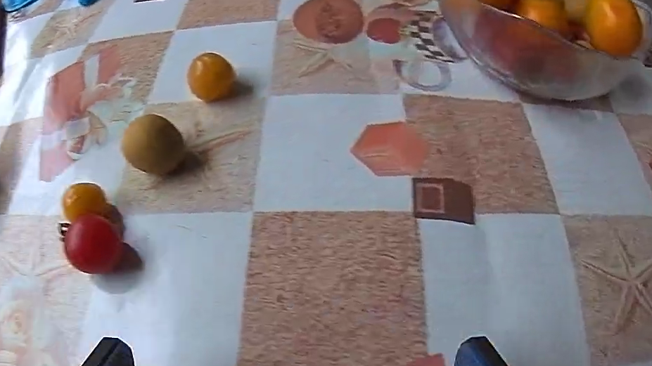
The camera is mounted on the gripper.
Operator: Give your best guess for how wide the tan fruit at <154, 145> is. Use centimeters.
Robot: roughly 2.5 centimeters
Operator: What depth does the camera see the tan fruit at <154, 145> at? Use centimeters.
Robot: Its depth is about 16.8 centimeters.
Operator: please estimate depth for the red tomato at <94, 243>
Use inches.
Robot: Close to 5.8 inches.
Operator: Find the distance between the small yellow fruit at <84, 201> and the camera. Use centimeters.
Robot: Somewhere near 15.9 centimeters.
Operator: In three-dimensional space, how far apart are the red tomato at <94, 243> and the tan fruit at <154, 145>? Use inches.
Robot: Around 1.9 inches, point to point.
